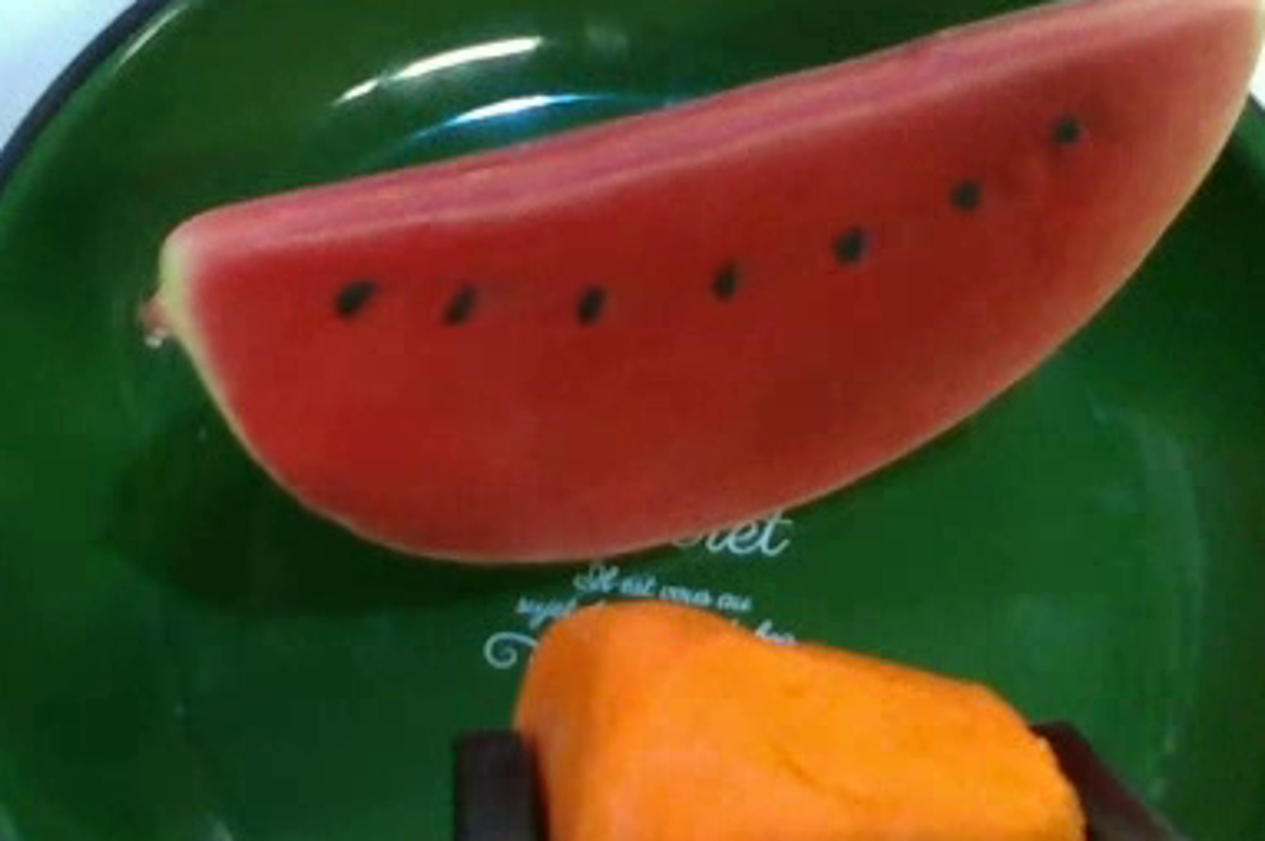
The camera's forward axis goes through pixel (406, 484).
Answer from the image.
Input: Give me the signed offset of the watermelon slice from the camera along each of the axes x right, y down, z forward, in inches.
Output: [1.4, -0.9, 10.7]
